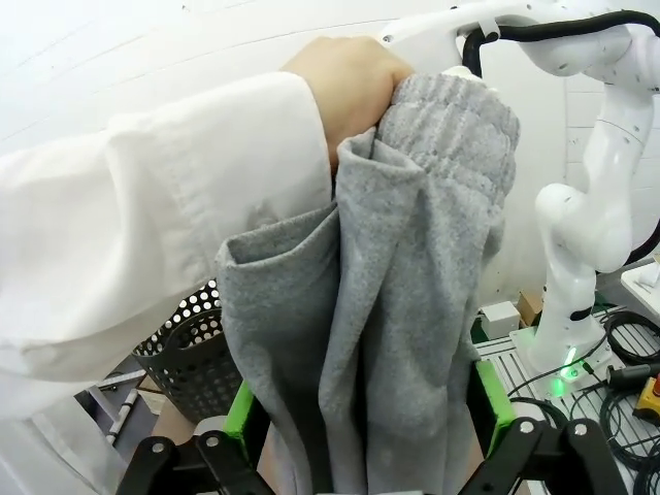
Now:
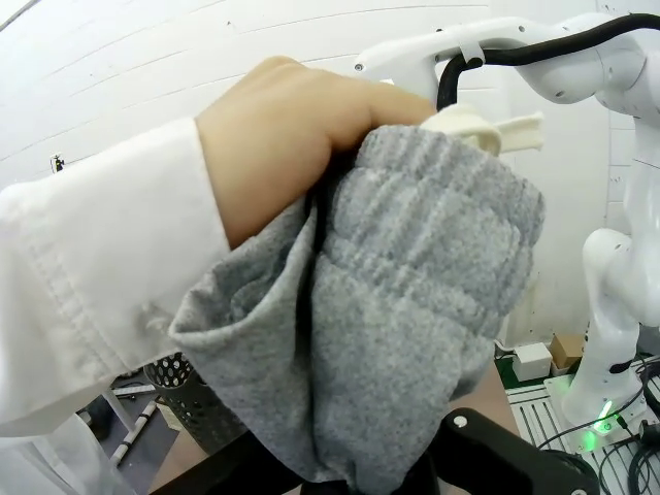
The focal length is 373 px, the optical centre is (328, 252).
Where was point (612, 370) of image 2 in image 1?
[572, 318]
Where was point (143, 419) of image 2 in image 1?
[127, 407]
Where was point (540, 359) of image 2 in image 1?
[509, 317]
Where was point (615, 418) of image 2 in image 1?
[580, 364]
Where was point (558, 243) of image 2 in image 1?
[518, 204]
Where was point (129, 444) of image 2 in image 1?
[115, 434]
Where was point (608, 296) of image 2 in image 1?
[562, 246]
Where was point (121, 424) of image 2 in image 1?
[106, 415]
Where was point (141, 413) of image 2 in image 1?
[124, 401]
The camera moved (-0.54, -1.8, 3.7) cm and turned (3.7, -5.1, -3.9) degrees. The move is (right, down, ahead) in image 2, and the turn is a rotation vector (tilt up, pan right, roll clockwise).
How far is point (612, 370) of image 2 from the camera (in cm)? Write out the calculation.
In image 1: (572, 318)
Lens distortion: too large to triangulate
Depth ≈ 52.4 cm
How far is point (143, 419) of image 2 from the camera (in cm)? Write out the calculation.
In image 1: (127, 407)
Lens distortion: too large to triangulate
Depth ≈ 177.8 cm
